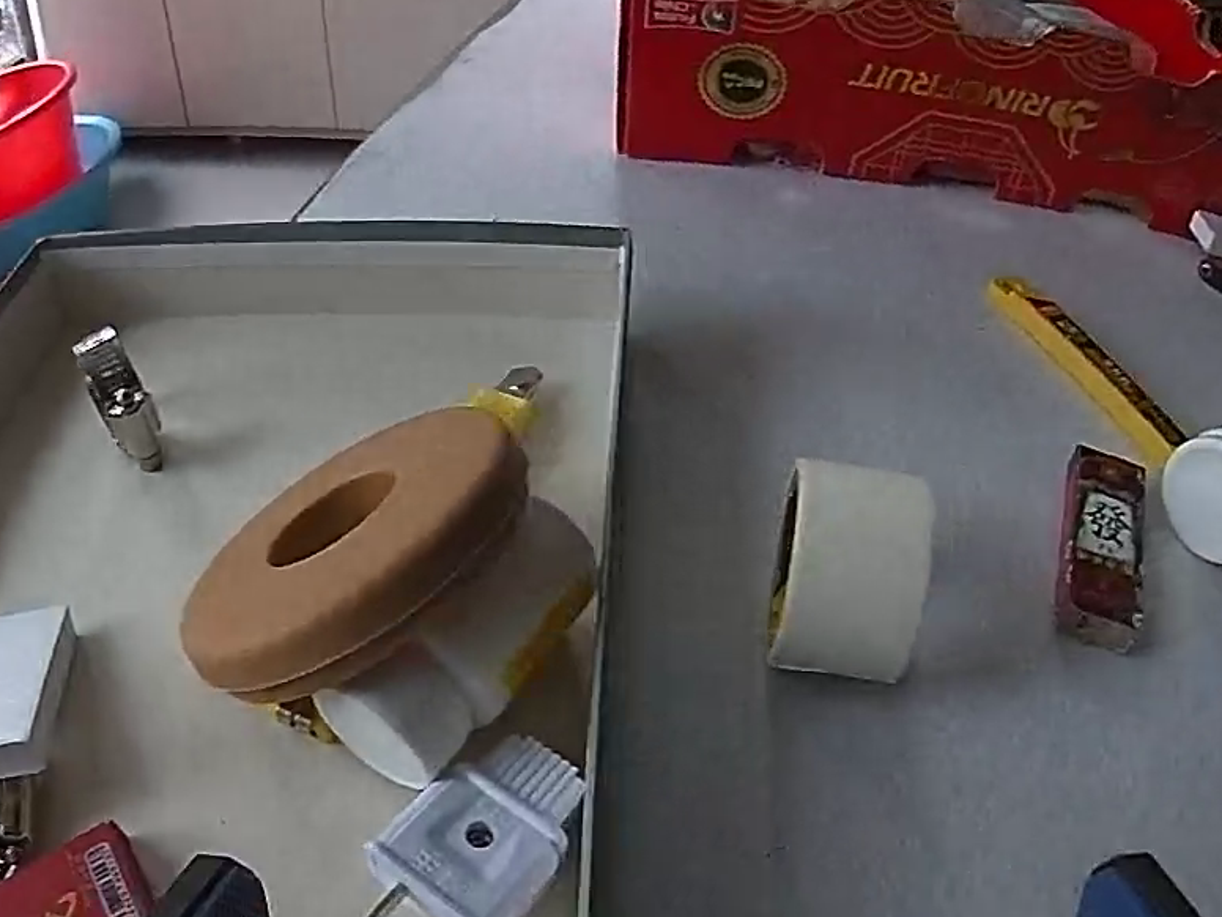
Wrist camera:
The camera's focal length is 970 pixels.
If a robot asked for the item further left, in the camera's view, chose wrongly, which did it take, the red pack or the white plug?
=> the red pack
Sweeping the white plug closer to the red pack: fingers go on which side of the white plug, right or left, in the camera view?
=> left
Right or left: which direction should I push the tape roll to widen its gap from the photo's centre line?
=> right
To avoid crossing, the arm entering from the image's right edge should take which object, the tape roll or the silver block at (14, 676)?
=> the tape roll
